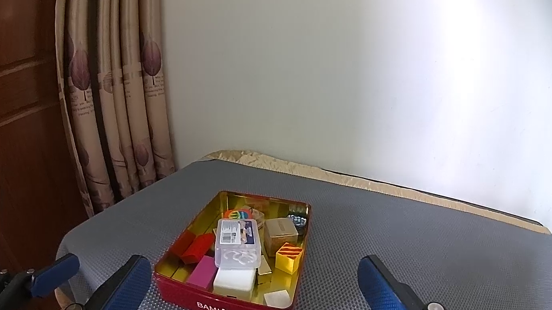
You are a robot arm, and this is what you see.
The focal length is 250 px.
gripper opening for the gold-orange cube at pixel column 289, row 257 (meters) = 0.034
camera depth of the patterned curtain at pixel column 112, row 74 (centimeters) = 48.8
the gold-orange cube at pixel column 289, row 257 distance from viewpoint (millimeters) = 321
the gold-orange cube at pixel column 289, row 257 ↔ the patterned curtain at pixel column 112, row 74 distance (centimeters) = 56.6
